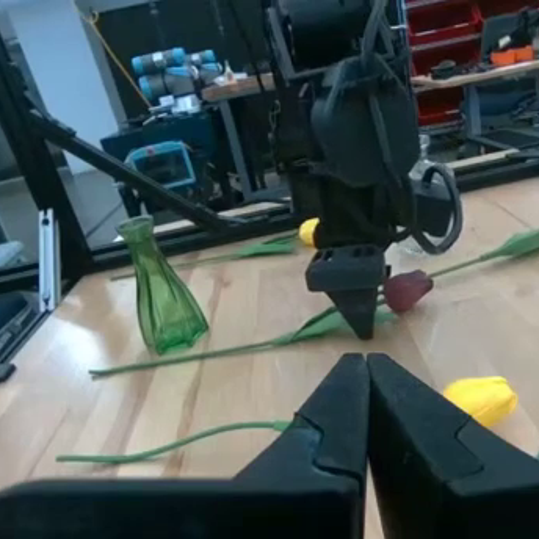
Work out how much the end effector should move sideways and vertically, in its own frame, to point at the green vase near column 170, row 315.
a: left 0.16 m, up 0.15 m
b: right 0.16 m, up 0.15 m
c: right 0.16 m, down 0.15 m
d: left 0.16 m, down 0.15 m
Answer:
d
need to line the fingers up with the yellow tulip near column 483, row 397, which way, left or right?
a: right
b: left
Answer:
a
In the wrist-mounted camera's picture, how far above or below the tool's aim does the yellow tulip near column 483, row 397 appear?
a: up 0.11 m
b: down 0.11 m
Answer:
b
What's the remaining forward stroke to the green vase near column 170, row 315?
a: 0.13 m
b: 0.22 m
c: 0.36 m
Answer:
c
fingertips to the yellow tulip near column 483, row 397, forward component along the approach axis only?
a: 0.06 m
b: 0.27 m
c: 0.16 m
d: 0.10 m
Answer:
c
